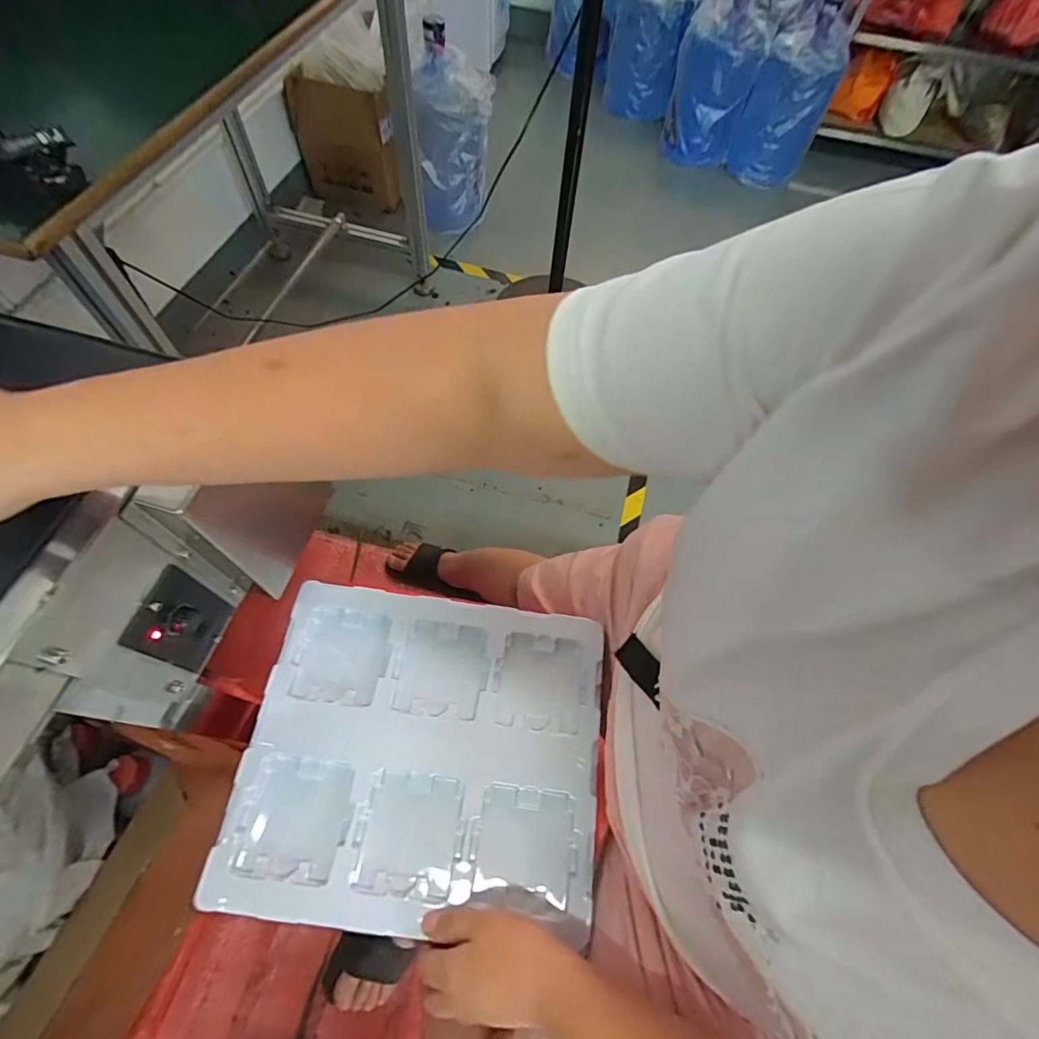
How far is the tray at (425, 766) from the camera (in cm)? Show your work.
Endpoints: (194, 892), (593, 892)
Physical size ≈ 37.2 cm
Apparent size = 593 − 194 = 399 px
Focal length ≈ 500 px
Distance from the camera = focal length × physical size ÷ apparent size = 500 × 37.2 ÷ 399 = 46.6 cm
